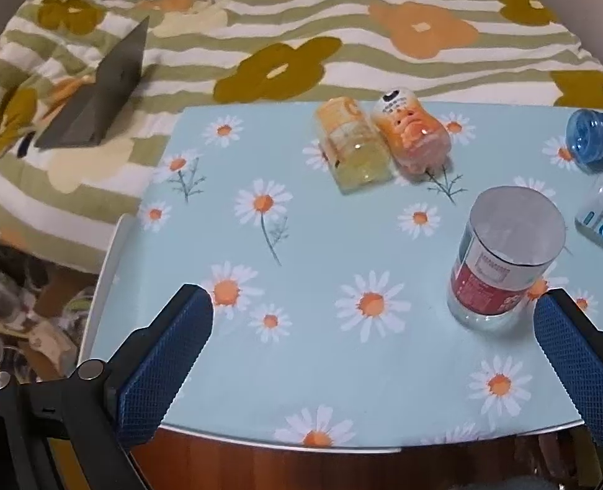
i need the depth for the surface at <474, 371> 28.0 centimeters
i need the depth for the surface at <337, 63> 74.2 centimeters
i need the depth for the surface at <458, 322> 30.5 centimeters
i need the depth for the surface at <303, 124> 44.8 centimeters
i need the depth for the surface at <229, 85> 80.8 centimeters
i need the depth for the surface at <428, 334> 30.5 centimeters
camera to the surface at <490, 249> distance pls 20.4 centimeters
